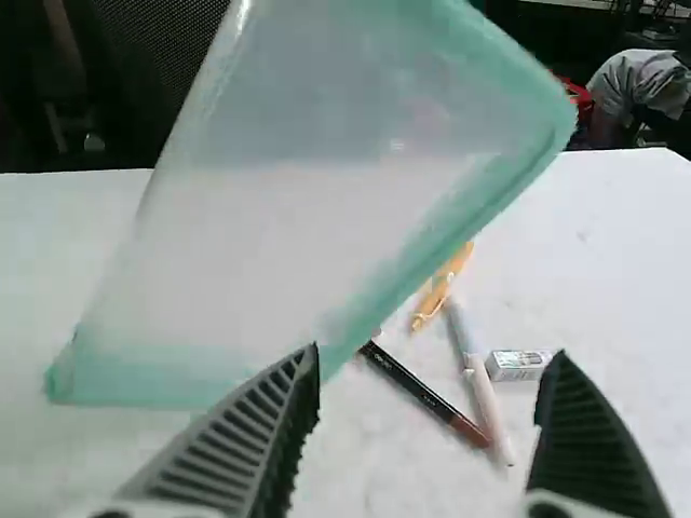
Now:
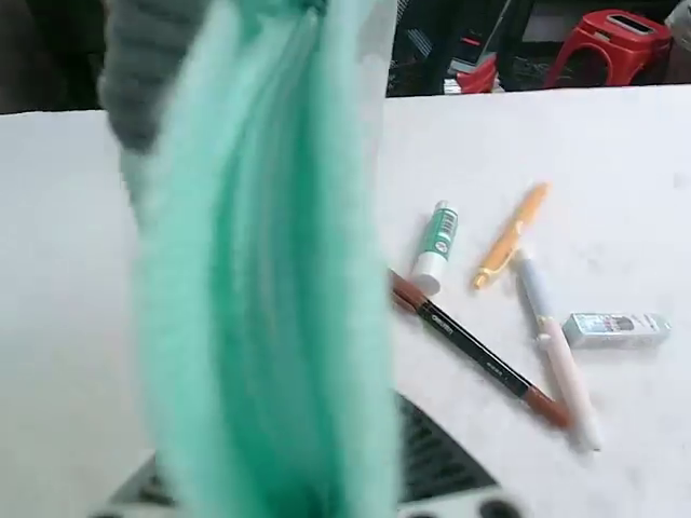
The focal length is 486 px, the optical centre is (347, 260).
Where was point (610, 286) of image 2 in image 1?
[525, 327]
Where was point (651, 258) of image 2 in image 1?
[559, 303]
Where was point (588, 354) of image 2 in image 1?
[506, 385]
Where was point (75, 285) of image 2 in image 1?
[54, 334]
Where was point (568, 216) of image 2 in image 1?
[491, 267]
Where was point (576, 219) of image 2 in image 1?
[497, 270]
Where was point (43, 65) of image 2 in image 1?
[2, 116]
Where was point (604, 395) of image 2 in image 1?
[517, 419]
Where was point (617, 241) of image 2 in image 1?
[531, 288]
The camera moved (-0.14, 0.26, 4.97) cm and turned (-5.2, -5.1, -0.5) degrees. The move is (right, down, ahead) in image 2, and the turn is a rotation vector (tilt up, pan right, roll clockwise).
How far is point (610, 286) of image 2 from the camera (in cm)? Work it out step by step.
Match in image 1: (525, 327)
Lens distortion: small
Corrected for the turn = (525, 327) rotated by (5.2, 5.1, 0.5) degrees = (574, 286)
Disparity in x = 574 − 610 = -36 px
Pixels from centre = 574 − 347 = 227 px
Depth = (focal length × move right − pixels from centre × move ahead) / disparity = (486 × (-0.14) − 227 × 4.97) / (-36) = (-68.04 − 1128.19) / (-36) = -1196.23 / (-36) = 33.2 cm
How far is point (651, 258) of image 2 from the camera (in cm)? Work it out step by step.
Match in image 1: (559, 303)
Lens distortion: small
Corrected for the turn = (559, 303) rotated by (5.2, 5.1, 0.5) degrees = (611, 262)
Disparity in x = 611 − 651 = -40 px
Pixels from centre = 611 − 347 = 264 px
Depth = (focal length × move right − pixels from centre × move ahead) / disparity = (486 × (-0.14) − 264 × 4.97) / (-40) = (-68.04 − 1312.08) / (-40) = -1380.12 / (-40) = 34.5 cm
